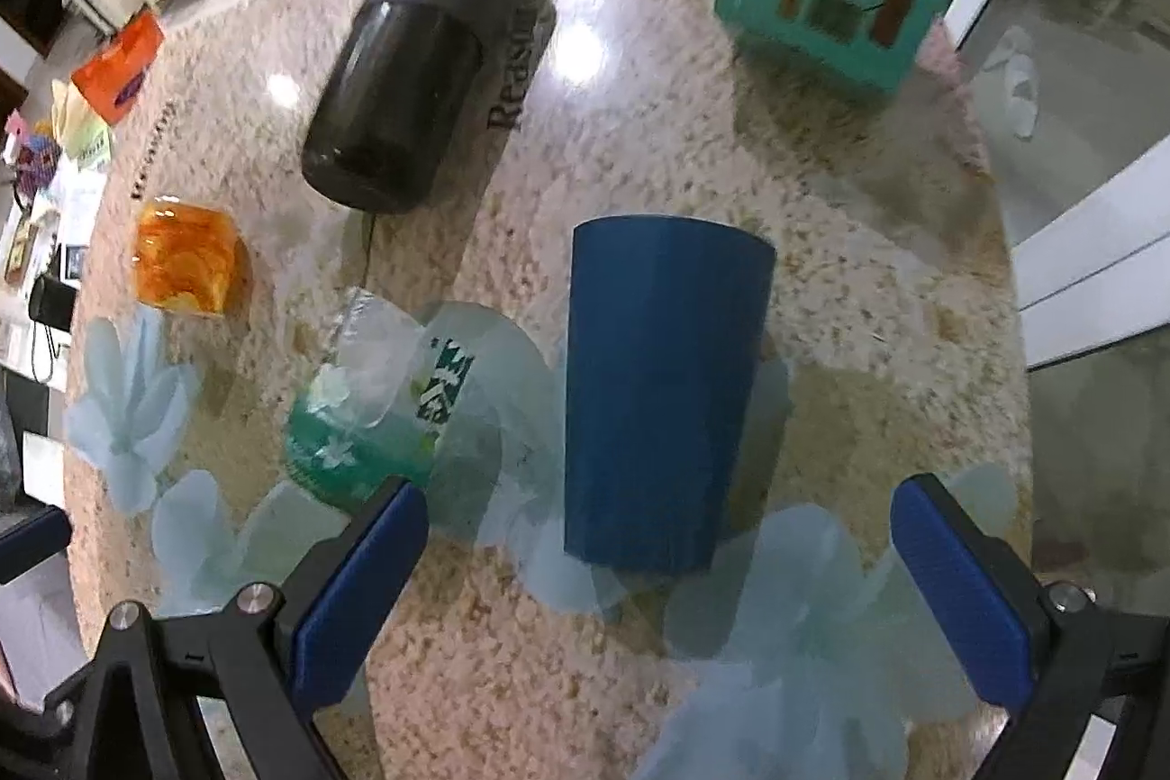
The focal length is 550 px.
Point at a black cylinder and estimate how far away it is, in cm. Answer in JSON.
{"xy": [440, 3], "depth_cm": 20.7}
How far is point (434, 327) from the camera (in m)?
0.240
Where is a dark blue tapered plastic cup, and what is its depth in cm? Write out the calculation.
Position in the image: (666, 295)
Edges: (566, 386), (747, 402)
Apparent span = sqrt((747 - 566)^2 + (402 - 386)^2) = 182 px
Real span ≈ 6.1 cm
Depth = focal length * real span / apparent span = 550 * 6.1 / 182 = 18.4 cm
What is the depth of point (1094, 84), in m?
1.152
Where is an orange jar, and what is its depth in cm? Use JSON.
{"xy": [195, 255], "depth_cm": 20.5}
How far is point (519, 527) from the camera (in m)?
0.220
